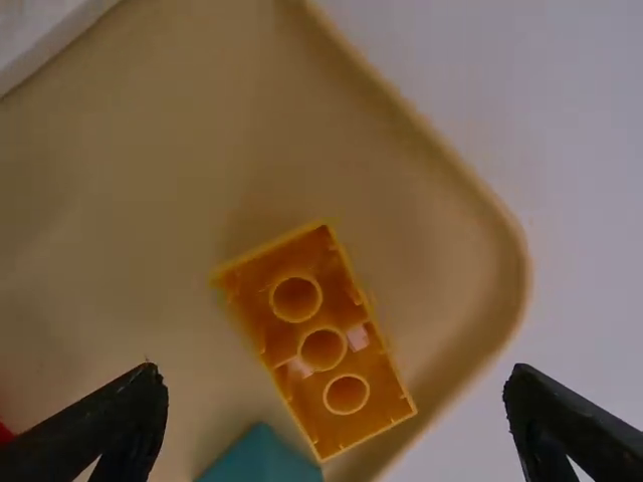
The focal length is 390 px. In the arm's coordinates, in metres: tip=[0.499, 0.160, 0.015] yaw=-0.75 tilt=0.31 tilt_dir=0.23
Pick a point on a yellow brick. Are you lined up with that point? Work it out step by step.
Yellow brick: at (324, 349)
Going straight down, the gripper lands at: (325, 365)
Gap right in the image ≈ 0.000 m
Gap up in the image ≈ 0.004 m
Image right, in the arm's axes = (cos(yaw), sin(yaw)) = (cos(-0.75), sin(-0.75)) = (0.732, -0.682)
Image up, in the arm's axes = (-sin(yaw), cos(yaw)) = (0.682, 0.732)
Move = gap right × image right + gap up × image up = 0.000 × (0.732, -0.682) + 0.004 × (0.682, 0.732) = (0.003, 0.003) m
Target = tip + move = (0.499, 0.160) + (0.003, 0.003) = (0.502, 0.163) m
Length of the move = √(0.003² + 0.003²) = 0.004 m
Lined up (within 0.02 m)? 0.004 < 0.02, so yes
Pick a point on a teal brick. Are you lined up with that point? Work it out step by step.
Teal brick: at (259, 462)
Going straight down, the gripper lands at: (325, 365)
Gap right in the image ≈ -0.019 m
Gap up in the image ≈ -0.037 m
Image right, in the arm's axes = (cos(yaw), sin(yaw)) = (cos(-0.75), sin(-0.75)) = (0.732, -0.682)
Image up, in the arm's axes = (-sin(yaw), cos(yaw)) = (0.682, 0.732)
Move = gap right × image right + gap up × image up = -0.019 × (0.732, -0.682) + (-0.037) × (0.682, 0.732) = (-0.039, -0.014) m
Target = tip + move = (0.499, 0.160) + (-0.039, -0.014) = (0.460, 0.146) m
Length of the move = √((-0.039)² + (-0.014)²) = 0.041 m
Lined up (within 0.02 m)? 0.041 ≥ 0.02, so no
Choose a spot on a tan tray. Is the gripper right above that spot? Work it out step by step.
Tan tray: at (487, 196)
Going straight down, the gripper lands at: (325, 365)
Gap right in the image ≈ 0.055 m
Gap up in the image ≈ 0.043 m
Image right, in the arm's axes = (cos(yaw), sin(yaw)) = (cos(-0.75), sin(-0.75)) = (0.732, -0.682)
Image up, in the arm's axes = (-sin(yaw), cos(yaw)) = (0.682, 0.732)
Move = gap right × image right + gap up × image up = 0.055 × (0.732, -0.682) + 0.043 × (0.682, 0.732) = (0.070, -0.006) m
Target = tip + move = (0.499, 0.160) + (0.070, -0.006) = (0.569, 0.154) m
Length of the move = √(0.070² + (-0.006)²) = 0.070 m
Lined up (within 0.02 m)? 0.070 ≥ 0.02, so no
